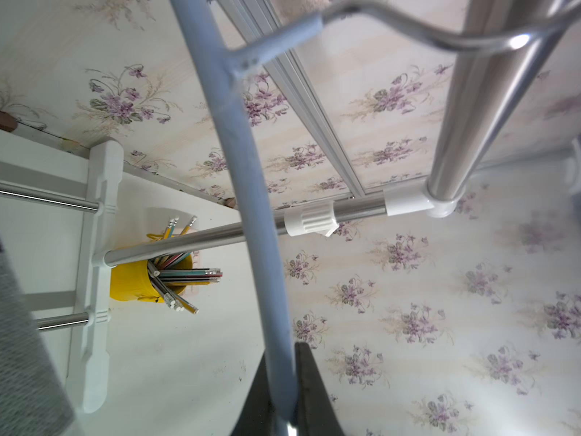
need distance the spot at (357,235) to the spot at (405,136)
Give it in cm. Leave out the unit. Answer: 40.4
Can you tell how far the spot at (420,269) is from the camera (cm)? Leave out the unit. Answer: 80.2
From this vantage point, how far off is the spot at (71,29) (cm)? Leave out the unit. Answer: 26.2
